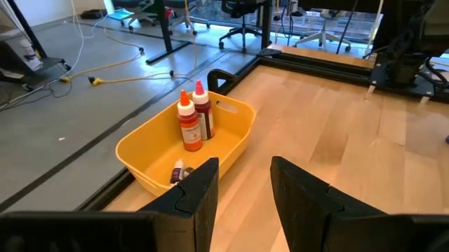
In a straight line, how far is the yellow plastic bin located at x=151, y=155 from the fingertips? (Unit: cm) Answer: 31.6
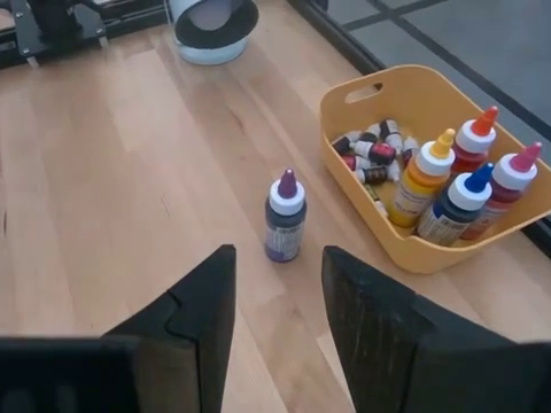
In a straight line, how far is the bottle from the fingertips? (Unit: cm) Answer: 19.3
